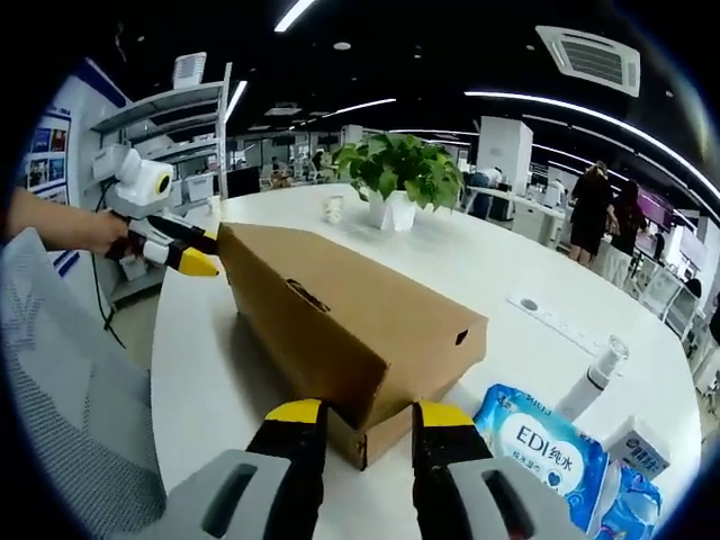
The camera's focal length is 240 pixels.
> please estimate depth for the blue tissue pack at pixel 540,444
Reply in plain English.
The estimated depth of the blue tissue pack at pixel 540,444 from the camera is 0.134 meters.
> depth of pixel 453,428
Reply in plain English.
Seen from the camera, pixel 453,428 lies at a depth of 0.079 meters.
> distance from camera to pixel 359,203? Reply in plain English.
Pixel 359,203 sits 1.067 meters from the camera.
> How far into the scene is the potted green plant at pixel 394,180, counting from the camera? Reply in plain English.
The depth of the potted green plant at pixel 394,180 is 0.525 meters.
> Estimate how far the blue tissue pack at pixel 540,444 lies from the potted green plant at pixel 394,180 in the physical scene. Reply in plain English.
distance from the potted green plant at pixel 394,180 to the blue tissue pack at pixel 540,444 is roughly 0.565 meters
> Seen from the camera, which is farther off, pixel 433,456 or pixel 226,288? Reply in plain English.
Of the two, pixel 433,456 and pixel 226,288, the farther is pixel 226,288.
> I'd like the distance from the camera to pixel 226,313. Reply in plain English.
The depth of pixel 226,313 is 0.322 meters.
> Between pixel 388,146 and pixel 226,313, what's the distance? Reply in plain English.
The direct distance between pixel 388,146 and pixel 226,313 works out to 0.504 meters.
